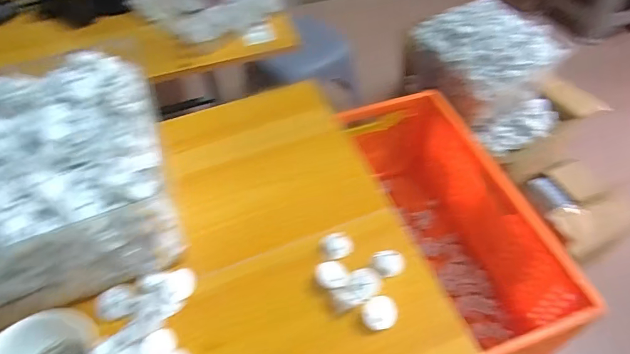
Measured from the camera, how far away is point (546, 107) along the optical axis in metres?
1.013

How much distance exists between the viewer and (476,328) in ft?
2.935

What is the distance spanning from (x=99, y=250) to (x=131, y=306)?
75mm

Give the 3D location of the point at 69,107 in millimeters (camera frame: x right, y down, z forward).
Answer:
(-269, -77, 473)

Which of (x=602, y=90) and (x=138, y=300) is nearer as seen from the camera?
(x=138, y=300)

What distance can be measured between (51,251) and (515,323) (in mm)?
858

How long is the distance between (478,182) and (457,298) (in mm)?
275

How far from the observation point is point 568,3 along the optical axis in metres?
1.352

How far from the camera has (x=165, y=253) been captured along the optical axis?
0.466 metres

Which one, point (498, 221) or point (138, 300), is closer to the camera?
point (138, 300)

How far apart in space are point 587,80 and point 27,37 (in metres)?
1.690

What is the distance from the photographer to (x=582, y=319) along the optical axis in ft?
2.029

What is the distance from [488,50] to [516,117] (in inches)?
7.45

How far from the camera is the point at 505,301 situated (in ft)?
2.899

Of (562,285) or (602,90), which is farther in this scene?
(602,90)

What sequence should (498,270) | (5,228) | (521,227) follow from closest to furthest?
(5,228), (521,227), (498,270)

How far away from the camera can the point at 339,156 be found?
1.995 feet

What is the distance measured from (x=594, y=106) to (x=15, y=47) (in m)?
1.306

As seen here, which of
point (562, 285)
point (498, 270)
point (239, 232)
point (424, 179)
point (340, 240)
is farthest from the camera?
point (424, 179)

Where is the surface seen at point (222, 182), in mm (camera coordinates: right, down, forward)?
(-129, 9, 582)

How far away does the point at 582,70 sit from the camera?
1.495 m

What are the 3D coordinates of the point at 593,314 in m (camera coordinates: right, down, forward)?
(0.429, 0.212, 0.611)

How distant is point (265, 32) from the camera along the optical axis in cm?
80.0
